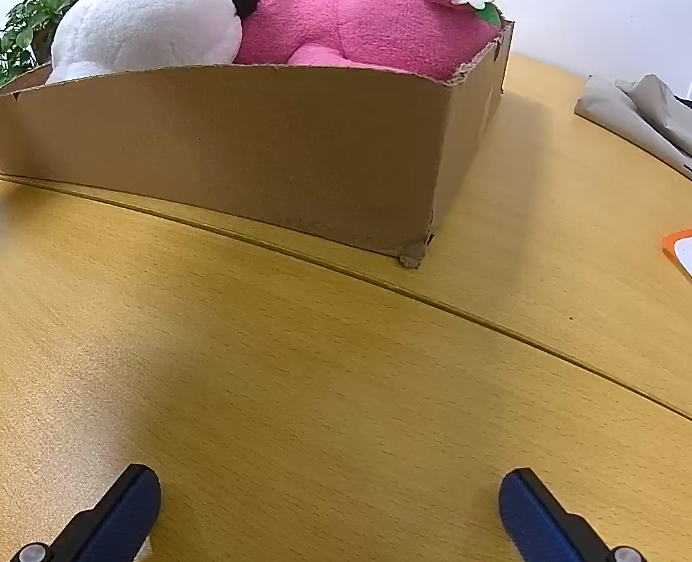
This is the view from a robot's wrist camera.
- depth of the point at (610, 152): 33 centimetres
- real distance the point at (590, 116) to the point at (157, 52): 45 centimetres
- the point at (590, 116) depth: 40 centimetres
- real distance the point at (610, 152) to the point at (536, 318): 29 centimetres
